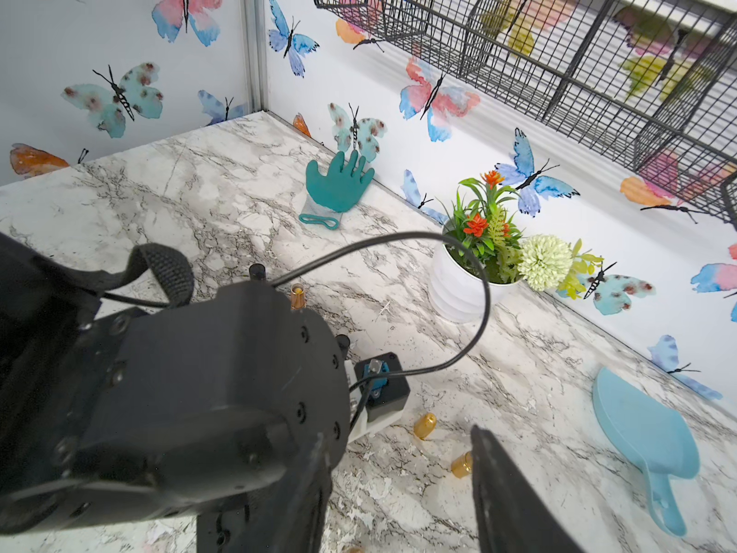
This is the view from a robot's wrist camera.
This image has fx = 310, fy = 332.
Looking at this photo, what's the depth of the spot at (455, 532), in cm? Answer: 30.9 centimeters
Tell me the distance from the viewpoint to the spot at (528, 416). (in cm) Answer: 39.9 centimeters
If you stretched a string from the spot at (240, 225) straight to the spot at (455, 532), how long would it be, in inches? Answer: 18.6 inches
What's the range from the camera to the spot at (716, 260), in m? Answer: 0.404 meters
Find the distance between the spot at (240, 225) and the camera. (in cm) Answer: 50.7 centimeters
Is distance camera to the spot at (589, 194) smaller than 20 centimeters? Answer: Nope
